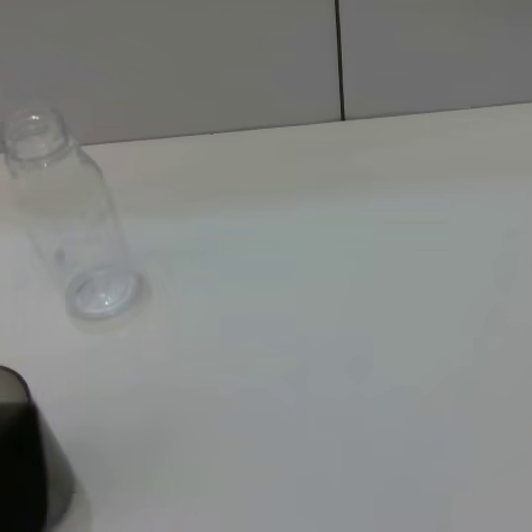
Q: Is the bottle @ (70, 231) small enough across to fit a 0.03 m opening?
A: nope
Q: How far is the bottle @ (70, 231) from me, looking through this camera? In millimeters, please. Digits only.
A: 510
